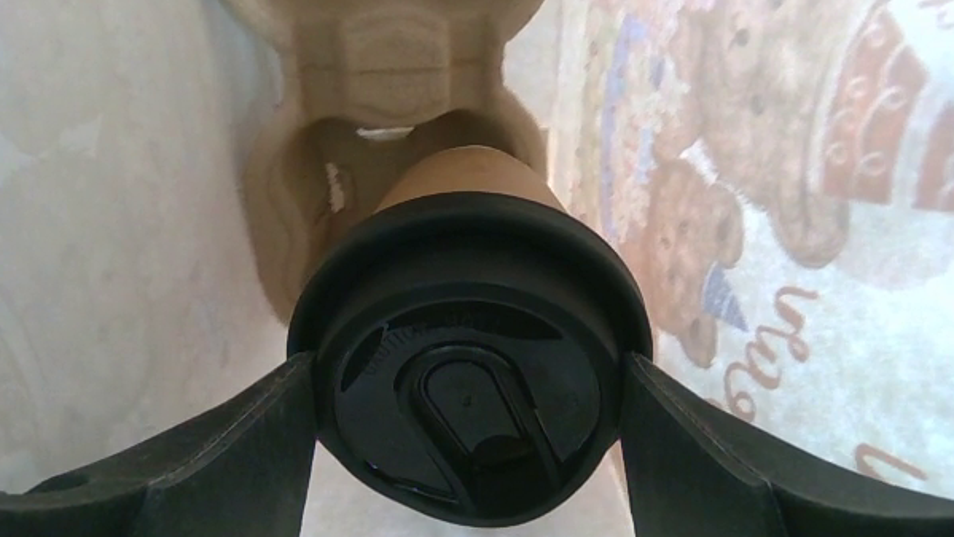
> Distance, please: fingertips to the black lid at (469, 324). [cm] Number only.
2.1
